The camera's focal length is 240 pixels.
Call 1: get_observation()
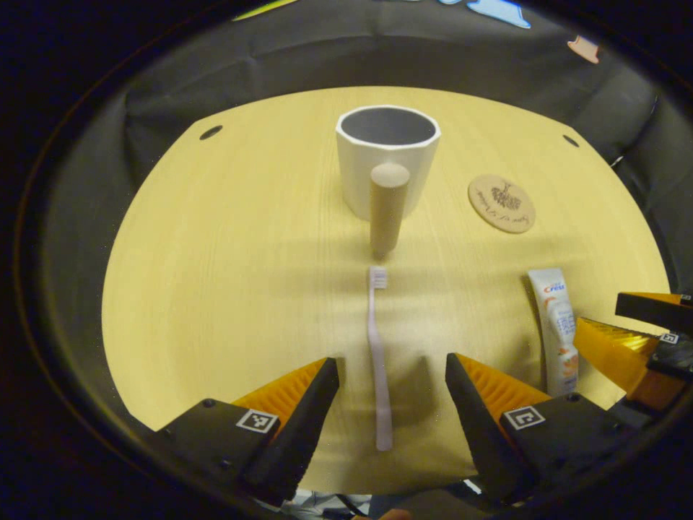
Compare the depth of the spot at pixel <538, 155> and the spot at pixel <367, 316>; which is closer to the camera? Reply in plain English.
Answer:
It's the spot at pixel <367, 316>.
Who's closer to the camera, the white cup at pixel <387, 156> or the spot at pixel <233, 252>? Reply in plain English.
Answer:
The white cup at pixel <387, 156> is closer.
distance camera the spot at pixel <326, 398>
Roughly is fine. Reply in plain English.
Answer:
107 mm from the camera.
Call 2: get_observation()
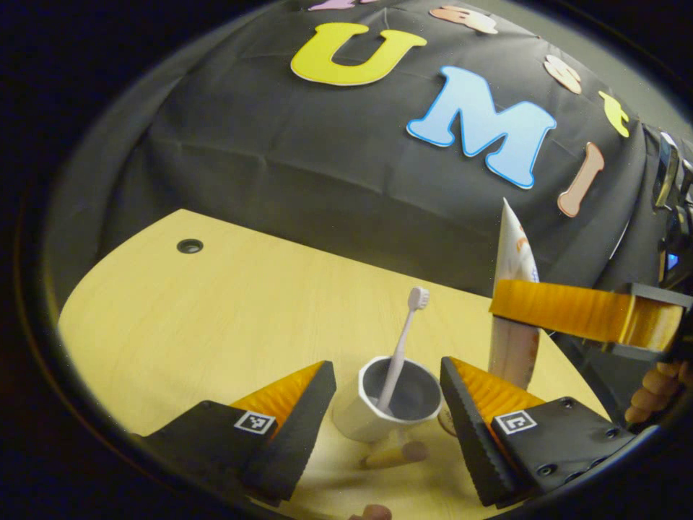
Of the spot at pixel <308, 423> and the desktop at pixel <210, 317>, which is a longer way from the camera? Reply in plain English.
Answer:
the desktop at pixel <210, 317>
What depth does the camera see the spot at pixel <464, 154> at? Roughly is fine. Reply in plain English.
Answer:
Roughly 491 mm from the viewpoint.
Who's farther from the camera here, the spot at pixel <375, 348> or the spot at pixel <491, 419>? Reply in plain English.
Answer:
The spot at pixel <375, 348>, by depth.
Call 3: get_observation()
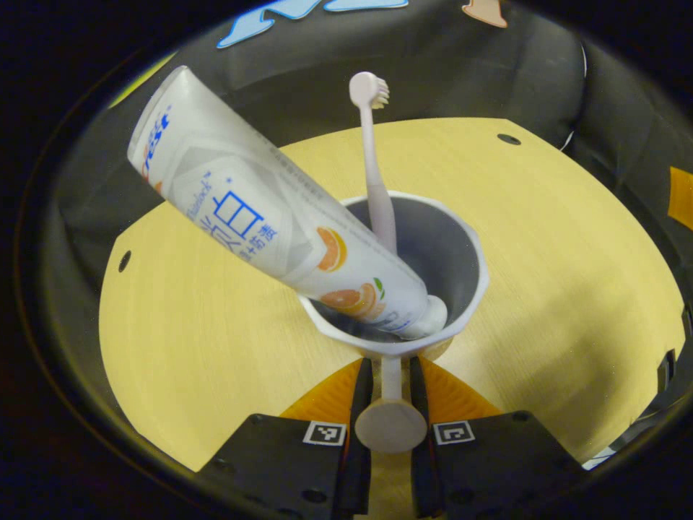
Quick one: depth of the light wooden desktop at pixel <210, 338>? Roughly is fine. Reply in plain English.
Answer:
Close to 212 mm.
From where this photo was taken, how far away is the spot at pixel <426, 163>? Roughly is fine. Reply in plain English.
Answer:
Approximately 304 mm.
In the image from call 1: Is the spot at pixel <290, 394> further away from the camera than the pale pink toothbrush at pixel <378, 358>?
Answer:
no
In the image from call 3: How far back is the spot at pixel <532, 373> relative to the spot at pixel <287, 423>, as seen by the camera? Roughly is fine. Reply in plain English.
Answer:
Roughly 69 mm farther from the camera.
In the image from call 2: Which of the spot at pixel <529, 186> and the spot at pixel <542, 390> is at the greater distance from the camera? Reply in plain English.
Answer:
The spot at pixel <529, 186>, by depth.
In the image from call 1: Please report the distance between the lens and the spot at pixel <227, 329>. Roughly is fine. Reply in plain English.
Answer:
About 178 mm from the camera.
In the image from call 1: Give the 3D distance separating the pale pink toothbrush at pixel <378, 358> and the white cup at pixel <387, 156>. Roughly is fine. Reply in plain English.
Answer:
Somewhere around 160 mm.
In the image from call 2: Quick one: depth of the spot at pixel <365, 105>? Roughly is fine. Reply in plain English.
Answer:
Somewhere near 452 mm.
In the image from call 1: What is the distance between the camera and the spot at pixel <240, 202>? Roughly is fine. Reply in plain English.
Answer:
233 mm or so.
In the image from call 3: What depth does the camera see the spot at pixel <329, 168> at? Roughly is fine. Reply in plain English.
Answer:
Maybe 328 mm.
